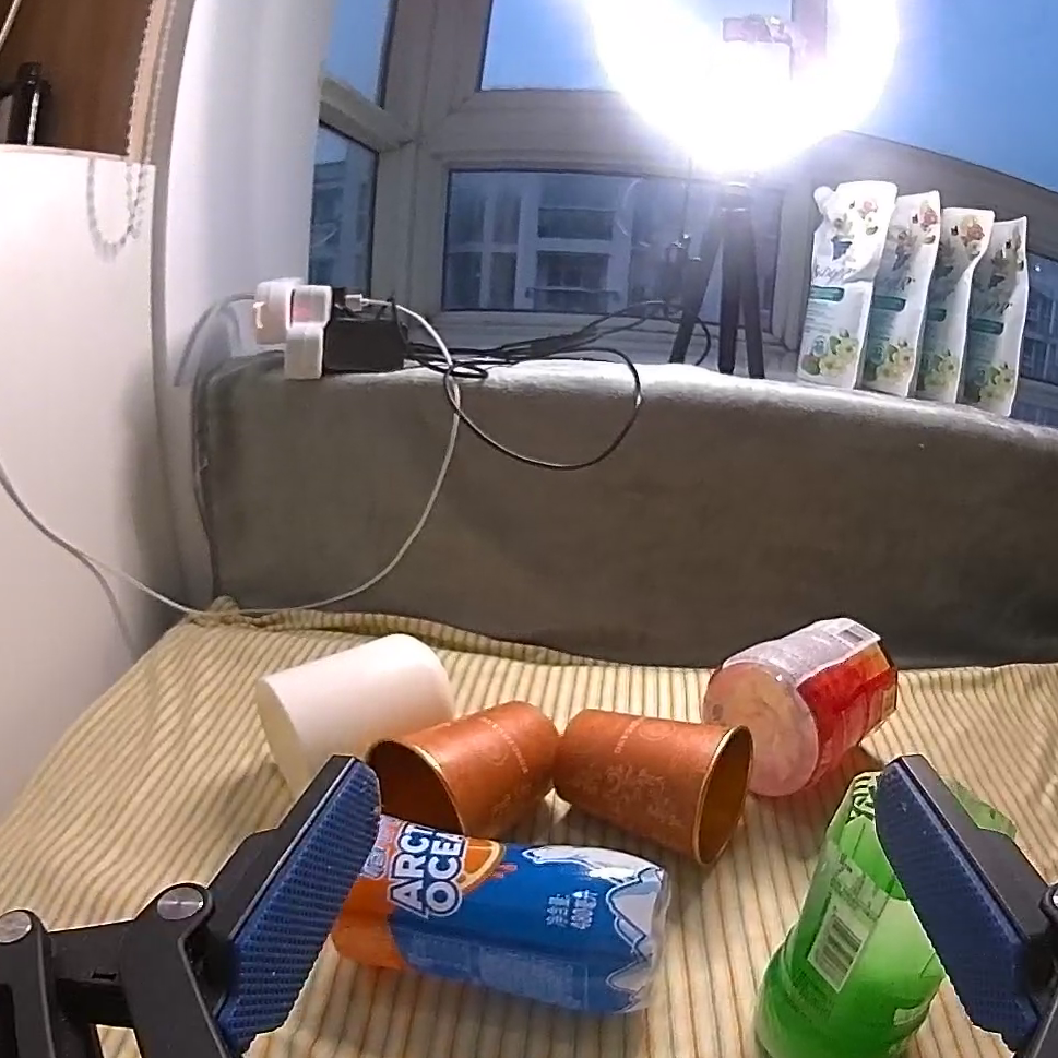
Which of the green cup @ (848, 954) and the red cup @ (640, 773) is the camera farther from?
I'd go with the red cup.
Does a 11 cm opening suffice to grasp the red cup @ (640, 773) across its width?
yes
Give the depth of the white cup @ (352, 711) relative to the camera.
It's about 30.8 cm away.
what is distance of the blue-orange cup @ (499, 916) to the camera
The camera is 21.0 cm from the blue-orange cup @ (499, 916).
